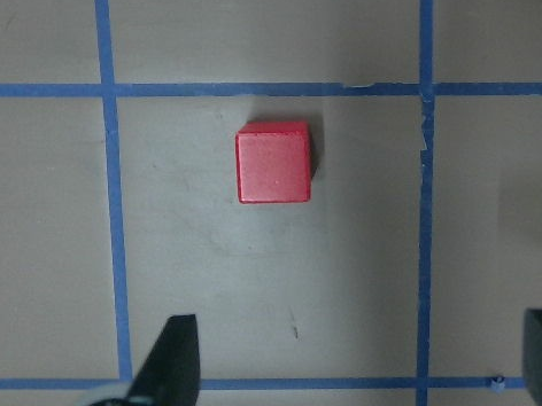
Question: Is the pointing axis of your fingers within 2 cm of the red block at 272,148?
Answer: no

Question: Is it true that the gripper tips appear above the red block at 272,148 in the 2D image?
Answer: No.

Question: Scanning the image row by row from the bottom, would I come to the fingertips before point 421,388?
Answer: No.

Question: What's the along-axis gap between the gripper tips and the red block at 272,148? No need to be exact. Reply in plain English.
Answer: Depth-wise, along the approach, the red block at 272,148 lies in front of the fingers by 0.20 m.

